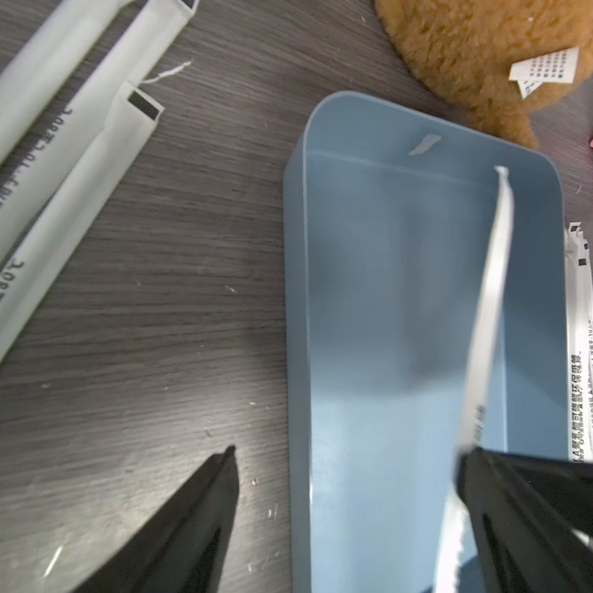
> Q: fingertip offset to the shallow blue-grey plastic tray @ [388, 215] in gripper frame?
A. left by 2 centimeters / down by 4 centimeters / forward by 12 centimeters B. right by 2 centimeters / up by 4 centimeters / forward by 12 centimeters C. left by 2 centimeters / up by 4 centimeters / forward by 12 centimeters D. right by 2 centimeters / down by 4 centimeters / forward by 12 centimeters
B
